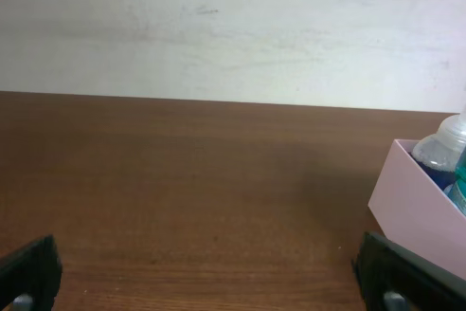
<question>Estimate the left/right move needed to align the gripper with the box located at (423, 224).</question>
<answer>Right by 7.4 inches.</answer>
<question>How far is the box located at (423, 224) from me, looking through this camera?</question>
<answer>Roughly 10.6 inches.</answer>
